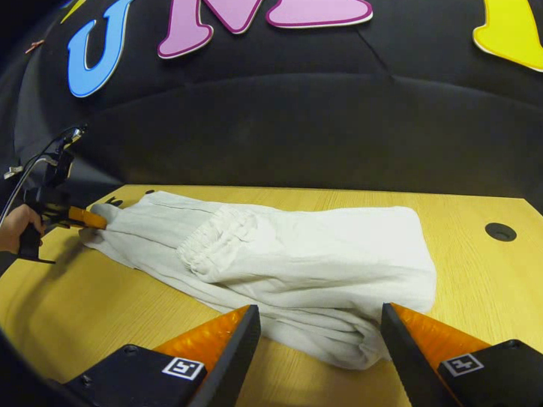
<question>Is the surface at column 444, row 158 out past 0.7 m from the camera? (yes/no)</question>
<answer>No.</answer>
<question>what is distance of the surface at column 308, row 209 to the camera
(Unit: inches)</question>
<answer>Approx. 15.7 in.</answer>
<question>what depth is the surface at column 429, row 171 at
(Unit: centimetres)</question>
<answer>Approx. 34.0 cm.</answer>
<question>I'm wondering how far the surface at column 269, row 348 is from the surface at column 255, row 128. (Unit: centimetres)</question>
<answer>Approx. 37.3 cm.</answer>
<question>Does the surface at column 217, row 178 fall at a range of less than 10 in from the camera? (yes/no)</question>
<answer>No.</answer>
